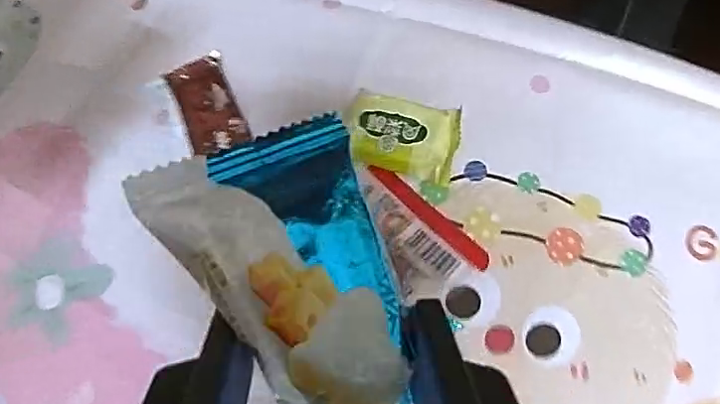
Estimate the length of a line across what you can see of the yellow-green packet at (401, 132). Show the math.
Real span ≈ 4.1 cm
Edges: (394, 171), (408, 100)
Span in pixels = √((408 − 394)² + (171 − 100)²) = 72 px
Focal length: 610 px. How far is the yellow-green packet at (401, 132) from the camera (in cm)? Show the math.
Depth = focal length × real span / span in pixels = 610 × 4.1 / 72 = 34.7 cm
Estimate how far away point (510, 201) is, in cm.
31.2
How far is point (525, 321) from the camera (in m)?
0.28
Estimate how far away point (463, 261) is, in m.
0.30
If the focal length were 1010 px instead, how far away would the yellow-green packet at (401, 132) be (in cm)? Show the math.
Depth = focal length × real span / span in pixels = 1010 × 4.1 / 72 = 57.5 cm
